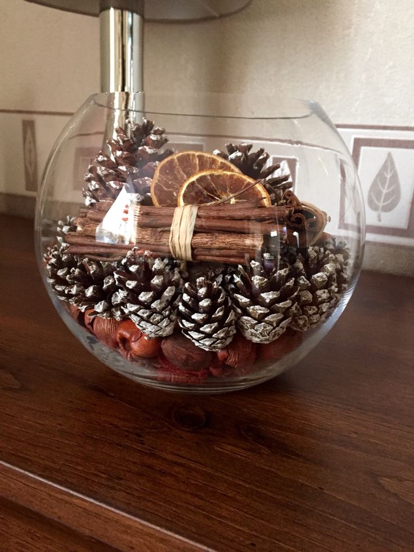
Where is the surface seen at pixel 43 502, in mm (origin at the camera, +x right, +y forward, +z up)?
(-100, 285, -138)

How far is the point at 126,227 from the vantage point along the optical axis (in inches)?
12.2

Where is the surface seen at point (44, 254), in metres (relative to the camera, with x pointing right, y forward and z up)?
(-0.13, 0.39, 0.02)

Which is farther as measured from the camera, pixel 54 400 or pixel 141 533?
pixel 54 400

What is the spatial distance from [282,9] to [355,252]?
53cm

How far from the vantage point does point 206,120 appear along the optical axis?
36 centimetres

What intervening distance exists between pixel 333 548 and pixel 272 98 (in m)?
0.34

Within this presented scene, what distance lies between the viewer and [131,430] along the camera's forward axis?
1.10 ft

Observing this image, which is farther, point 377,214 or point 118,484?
point 377,214

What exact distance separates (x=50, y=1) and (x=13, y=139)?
15.0 inches

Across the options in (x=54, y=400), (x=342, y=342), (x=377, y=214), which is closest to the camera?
(x=54, y=400)

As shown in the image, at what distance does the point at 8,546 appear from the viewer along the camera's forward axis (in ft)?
1.09

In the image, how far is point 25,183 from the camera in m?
1.08

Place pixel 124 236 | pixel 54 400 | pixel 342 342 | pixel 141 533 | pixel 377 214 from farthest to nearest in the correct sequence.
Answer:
pixel 377 214 → pixel 342 342 → pixel 54 400 → pixel 124 236 → pixel 141 533

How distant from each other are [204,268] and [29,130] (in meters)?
0.88

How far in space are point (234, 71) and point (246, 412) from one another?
0.62 meters

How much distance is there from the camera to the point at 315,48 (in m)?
0.72

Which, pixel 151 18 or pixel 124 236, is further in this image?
pixel 151 18

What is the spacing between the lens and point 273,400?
38cm

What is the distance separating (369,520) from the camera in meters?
0.26

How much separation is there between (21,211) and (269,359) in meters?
0.91

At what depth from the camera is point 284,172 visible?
431 mm

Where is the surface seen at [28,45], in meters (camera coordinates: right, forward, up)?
(-0.38, 1.00, 0.49)
